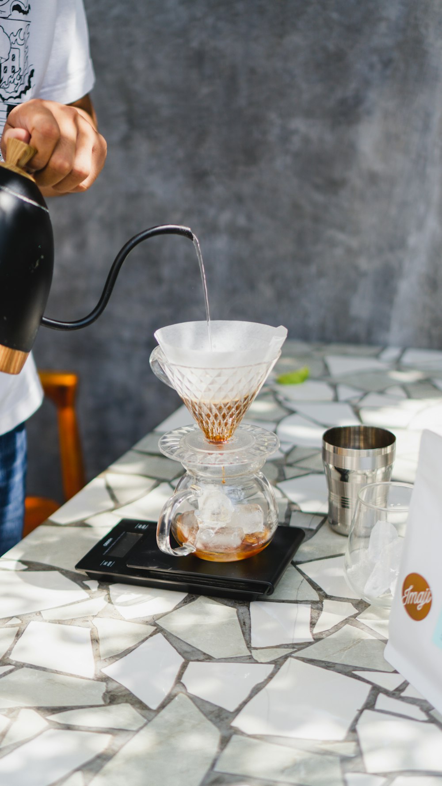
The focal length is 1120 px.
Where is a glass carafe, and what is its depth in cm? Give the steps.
Location: (219, 495)
Edges: (210, 559), (240, 426)
Apparent span = sqrt((240 - 210)^2 + (559 - 426)^2) = 136 px
True span: about 12.0 cm
Depth = focal length * true span / apparent span = 1120 * 12.0 / 136 = 98.8 cm
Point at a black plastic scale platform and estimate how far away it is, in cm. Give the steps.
Location: (188, 570)
Edges: (80, 559), (285, 569)
Apparent span = sqrt((285 - 80)^2 + (569 - 559)^2) = 205 px
True span: about 18.0 cm
Depth = focal length * true span / apparent span = 1120 * 18.0 / 205 = 98.3 cm
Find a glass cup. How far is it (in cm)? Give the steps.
Location: (377, 541)
Edges: (367, 601), (386, 483)
Apparent span = sqrt((386 - 367)^2 + (601 - 483)^2) = 120 px
True span: about 10.1 cm
Depth = focal length * true span / apparent span = 1120 * 10.1 / 120 = 94.3 cm
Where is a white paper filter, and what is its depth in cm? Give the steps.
Location: (222, 343)
Edges: (160, 345), (284, 340)
Apparent span = sqrt((284 - 160)^2 + (345 - 340)^2) = 124 px
True span: about 10.9 cm
Depth = focal length * true span / apparent span = 1120 * 10.9 / 124 = 98.5 cm
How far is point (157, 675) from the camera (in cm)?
87.1
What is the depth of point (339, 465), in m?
1.069
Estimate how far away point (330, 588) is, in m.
0.978
